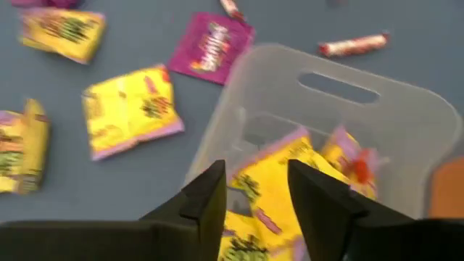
remaining stroke from fingertips to the magenta packet at (x=218, y=38): 0.17 meters
lateral and vertical end effector move to the magenta packet at (x=218, y=38): 0.03 meters to the left and 0.06 meters up
the yellow candy packet at (x=61, y=31) vertical alignment error from the gripper's centerline, hand camera: 0.07 meters up
